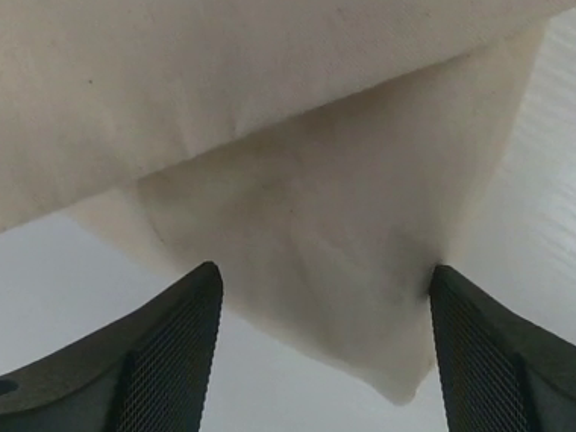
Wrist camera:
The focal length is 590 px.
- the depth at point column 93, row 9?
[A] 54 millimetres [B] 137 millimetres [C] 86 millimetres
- B
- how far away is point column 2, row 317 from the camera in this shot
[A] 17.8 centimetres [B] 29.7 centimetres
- B
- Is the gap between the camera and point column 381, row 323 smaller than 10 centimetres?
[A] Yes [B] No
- B
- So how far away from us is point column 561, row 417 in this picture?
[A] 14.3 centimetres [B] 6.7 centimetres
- B
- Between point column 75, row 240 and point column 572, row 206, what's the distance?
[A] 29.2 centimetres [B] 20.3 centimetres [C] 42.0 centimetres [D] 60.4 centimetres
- B
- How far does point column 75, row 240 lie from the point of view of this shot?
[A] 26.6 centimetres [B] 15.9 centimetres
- A
